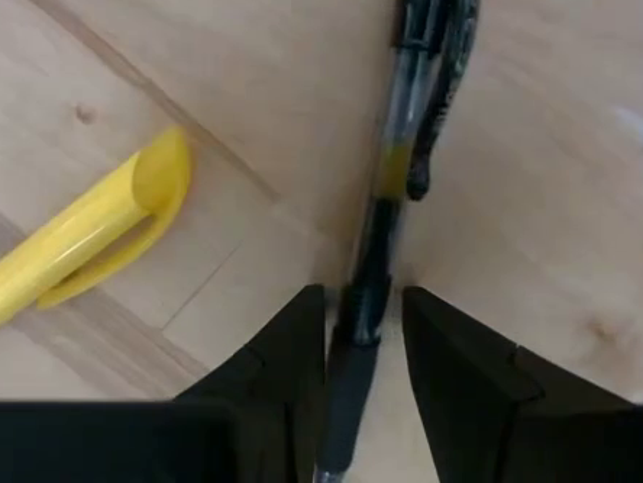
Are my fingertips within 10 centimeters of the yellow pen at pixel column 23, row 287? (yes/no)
Yes.
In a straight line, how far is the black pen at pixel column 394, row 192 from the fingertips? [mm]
Close to 30 millimeters.
